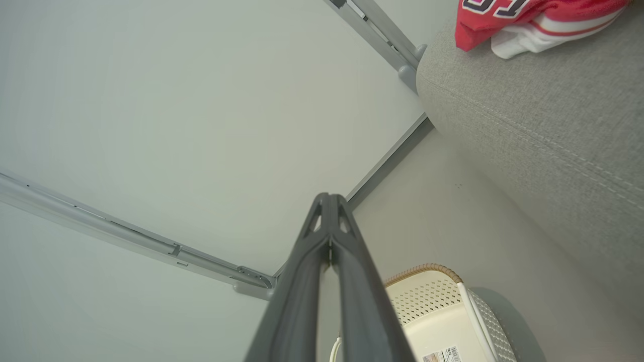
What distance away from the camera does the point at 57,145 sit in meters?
0.686

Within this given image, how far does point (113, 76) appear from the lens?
64.5 cm

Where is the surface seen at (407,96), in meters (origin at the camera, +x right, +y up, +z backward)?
(0.259, 0.254, -0.737)

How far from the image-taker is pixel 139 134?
0.736m

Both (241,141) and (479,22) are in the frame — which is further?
(241,141)

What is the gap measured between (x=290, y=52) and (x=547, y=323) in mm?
771

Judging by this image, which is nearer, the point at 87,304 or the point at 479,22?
the point at 479,22

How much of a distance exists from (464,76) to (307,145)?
54.0 centimetres

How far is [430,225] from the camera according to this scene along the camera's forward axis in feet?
2.126

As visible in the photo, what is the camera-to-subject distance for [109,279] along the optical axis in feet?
2.214

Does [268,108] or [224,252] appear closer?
[268,108]

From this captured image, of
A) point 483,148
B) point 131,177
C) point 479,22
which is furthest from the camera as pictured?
point 131,177

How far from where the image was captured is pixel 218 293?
845 millimetres

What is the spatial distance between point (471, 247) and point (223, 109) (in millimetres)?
733

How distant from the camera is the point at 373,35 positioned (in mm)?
648

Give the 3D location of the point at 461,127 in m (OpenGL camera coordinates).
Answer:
(0.192, 0.073, -0.334)

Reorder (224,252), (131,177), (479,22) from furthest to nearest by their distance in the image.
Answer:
(224,252) > (131,177) > (479,22)

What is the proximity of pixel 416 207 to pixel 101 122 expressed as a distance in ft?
3.141

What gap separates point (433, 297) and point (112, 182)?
3.287 ft

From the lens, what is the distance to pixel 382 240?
2.524ft

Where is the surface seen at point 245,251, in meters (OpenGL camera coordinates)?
(-0.311, -0.295, -1.021)

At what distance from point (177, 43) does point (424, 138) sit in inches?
30.91

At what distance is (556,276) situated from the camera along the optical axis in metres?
0.387
